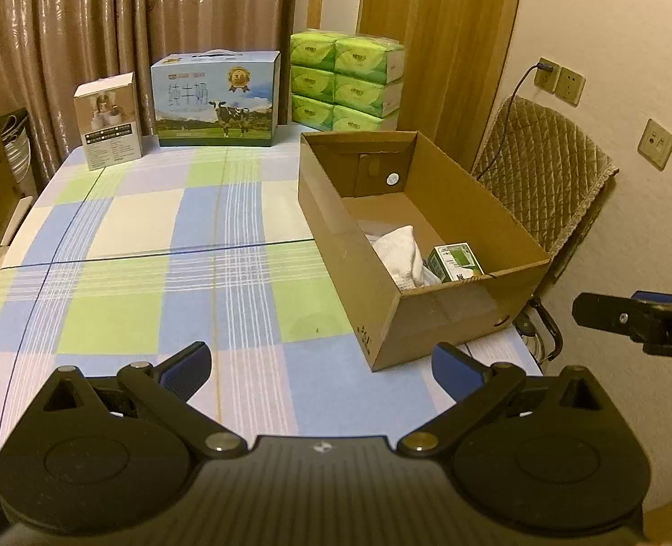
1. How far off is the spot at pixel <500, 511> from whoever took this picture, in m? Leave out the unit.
0.04
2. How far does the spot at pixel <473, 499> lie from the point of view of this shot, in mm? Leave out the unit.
44
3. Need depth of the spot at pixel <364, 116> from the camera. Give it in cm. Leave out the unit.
70
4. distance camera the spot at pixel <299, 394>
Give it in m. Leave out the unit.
0.33
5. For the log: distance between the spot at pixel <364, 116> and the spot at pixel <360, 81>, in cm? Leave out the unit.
8
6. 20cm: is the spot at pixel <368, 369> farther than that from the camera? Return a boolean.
true
